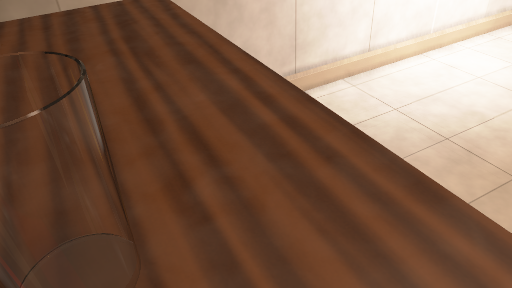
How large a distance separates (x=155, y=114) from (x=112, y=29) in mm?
306

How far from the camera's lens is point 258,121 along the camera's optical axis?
1.233 feet

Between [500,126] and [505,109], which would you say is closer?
[500,126]

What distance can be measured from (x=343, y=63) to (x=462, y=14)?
0.983 m

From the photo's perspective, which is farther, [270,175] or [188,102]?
[188,102]

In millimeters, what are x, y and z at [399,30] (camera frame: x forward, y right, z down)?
(2268, 835, -660)

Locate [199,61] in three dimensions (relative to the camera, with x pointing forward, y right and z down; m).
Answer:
(0.503, -0.073, -0.106)

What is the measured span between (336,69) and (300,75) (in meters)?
0.223

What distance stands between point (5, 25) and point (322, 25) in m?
1.569

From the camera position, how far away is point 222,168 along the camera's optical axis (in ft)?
1.049

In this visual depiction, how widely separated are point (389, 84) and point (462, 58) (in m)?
0.579

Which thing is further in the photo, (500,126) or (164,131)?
(500,126)

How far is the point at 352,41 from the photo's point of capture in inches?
84.04

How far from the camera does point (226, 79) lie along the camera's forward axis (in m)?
0.455

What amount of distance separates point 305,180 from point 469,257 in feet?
0.391

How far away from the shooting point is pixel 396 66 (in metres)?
2.257

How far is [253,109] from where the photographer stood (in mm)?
395

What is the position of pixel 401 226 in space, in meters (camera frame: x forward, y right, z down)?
(0.259, 0.097, 0.055)

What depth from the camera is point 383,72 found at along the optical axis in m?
2.203

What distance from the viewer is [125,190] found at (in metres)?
0.304

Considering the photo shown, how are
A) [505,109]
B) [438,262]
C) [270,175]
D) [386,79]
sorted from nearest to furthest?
1. [438,262]
2. [270,175]
3. [505,109]
4. [386,79]

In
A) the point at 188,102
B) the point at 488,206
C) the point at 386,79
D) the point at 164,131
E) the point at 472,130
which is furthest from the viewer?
the point at 386,79

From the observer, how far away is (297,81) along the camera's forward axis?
201.3cm
